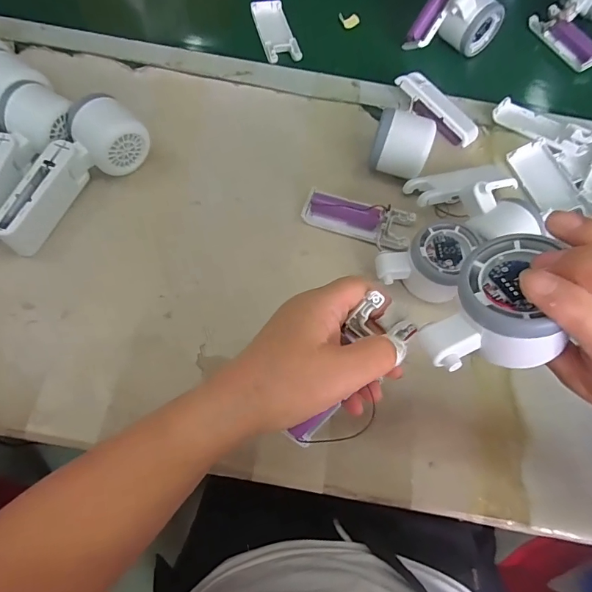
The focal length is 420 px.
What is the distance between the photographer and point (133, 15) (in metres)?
0.84

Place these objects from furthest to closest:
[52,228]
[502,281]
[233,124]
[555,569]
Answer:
[555,569] → [233,124] → [52,228] → [502,281]

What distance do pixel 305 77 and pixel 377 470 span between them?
42.8 centimetres

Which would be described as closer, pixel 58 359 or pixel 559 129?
pixel 58 359

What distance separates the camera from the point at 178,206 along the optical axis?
1.352 feet

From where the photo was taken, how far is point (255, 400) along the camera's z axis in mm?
208

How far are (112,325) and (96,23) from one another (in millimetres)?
811

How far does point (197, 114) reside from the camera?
0.46 metres

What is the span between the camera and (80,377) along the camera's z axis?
33.2 centimetres

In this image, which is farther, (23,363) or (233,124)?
(233,124)

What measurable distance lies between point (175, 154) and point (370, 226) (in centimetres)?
21.4

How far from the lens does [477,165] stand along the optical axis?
47.2 centimetres

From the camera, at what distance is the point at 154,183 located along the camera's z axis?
42.0cm

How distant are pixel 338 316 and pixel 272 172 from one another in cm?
25.2

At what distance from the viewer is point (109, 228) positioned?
1.281ft

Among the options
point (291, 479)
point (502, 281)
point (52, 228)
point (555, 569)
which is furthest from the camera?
point (555, 569)

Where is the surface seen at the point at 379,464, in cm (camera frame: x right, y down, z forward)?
(6.5, 13.2, 33.0)

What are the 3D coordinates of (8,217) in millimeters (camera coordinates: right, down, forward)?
(-239, -65, 344)

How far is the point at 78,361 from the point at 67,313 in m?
0.05

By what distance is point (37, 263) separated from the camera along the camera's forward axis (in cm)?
36.9

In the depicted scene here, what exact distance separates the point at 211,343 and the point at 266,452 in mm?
100

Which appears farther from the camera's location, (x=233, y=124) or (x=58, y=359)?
(x=233, y=124)

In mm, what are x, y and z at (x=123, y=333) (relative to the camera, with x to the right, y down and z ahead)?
(-145, 32, 348)
